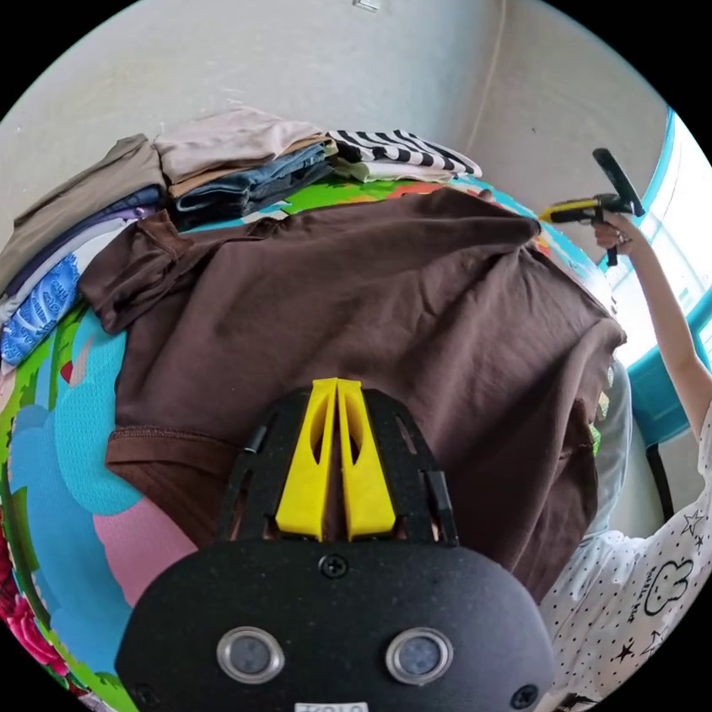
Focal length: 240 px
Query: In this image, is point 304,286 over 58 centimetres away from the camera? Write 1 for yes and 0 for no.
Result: 0
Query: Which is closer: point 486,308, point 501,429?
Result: Point 501,429
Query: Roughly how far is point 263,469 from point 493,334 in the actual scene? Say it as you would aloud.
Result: Thirty-one centimetres
